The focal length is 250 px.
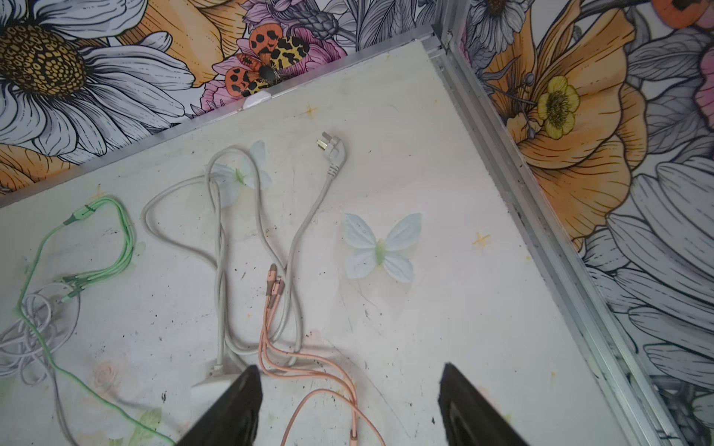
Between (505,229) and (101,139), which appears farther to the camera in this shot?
(101,139)

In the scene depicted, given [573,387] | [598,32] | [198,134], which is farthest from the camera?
[198,134]

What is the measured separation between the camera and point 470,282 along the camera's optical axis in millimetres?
297

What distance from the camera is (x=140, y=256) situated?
1.225 feet

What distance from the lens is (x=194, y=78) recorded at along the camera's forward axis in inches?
15.61

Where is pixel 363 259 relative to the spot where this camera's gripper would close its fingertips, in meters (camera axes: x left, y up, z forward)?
(-0.018, 0.021, 0.228)

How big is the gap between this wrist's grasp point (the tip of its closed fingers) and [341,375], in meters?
0.22

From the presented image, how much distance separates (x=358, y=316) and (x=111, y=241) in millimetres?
399

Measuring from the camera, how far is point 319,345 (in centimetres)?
30.3

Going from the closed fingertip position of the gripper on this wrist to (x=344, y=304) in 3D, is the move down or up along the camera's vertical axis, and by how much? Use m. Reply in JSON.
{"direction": "down", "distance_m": 0.029}

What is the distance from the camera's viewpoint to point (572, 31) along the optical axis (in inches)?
9.96

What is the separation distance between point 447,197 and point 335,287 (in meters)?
0.18

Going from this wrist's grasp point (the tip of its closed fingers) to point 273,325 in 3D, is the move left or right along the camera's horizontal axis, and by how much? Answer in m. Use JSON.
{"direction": "left", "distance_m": 0.096}

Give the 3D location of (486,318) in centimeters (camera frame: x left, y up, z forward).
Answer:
(-15.5, -8.8, 28.4)

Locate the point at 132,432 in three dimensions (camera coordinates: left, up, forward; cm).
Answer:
(27.0, -22.8, 30.9)

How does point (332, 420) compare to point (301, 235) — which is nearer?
point (332, 420)

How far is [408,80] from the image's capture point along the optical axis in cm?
38.3

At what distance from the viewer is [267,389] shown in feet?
0.98

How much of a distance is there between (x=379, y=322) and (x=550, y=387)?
0.18m

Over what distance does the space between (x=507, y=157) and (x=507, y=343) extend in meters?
0.25

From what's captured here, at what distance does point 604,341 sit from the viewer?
0.924 feet

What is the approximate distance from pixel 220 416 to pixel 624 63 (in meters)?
0.37

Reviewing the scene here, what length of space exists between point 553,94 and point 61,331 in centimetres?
71.9

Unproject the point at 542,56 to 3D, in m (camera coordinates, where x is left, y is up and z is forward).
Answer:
(-0.226, 0.197, 0.293)

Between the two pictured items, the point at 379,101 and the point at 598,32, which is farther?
the point at 379,101

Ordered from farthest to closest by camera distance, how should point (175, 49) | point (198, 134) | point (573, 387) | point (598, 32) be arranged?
point (198, 134) > point (175, 49) > point (573, 387) > point (598, 32)

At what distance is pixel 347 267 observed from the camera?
12.69 inches
